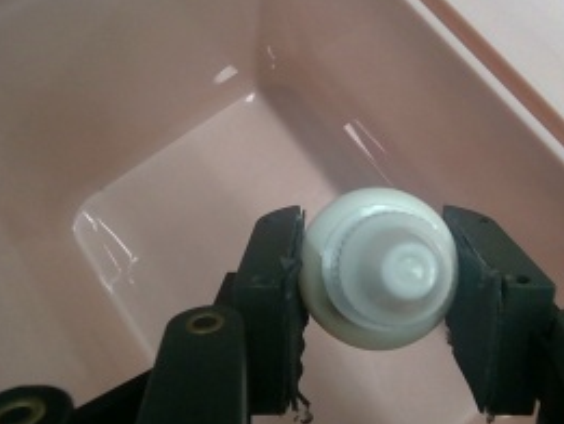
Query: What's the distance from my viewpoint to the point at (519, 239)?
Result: Close to 15.9 cm.
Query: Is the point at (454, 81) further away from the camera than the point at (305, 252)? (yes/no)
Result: Yes
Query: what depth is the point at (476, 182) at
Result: 16.5 cm, roughly.
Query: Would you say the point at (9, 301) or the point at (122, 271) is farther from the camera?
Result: Looks like the point at (122, 271).
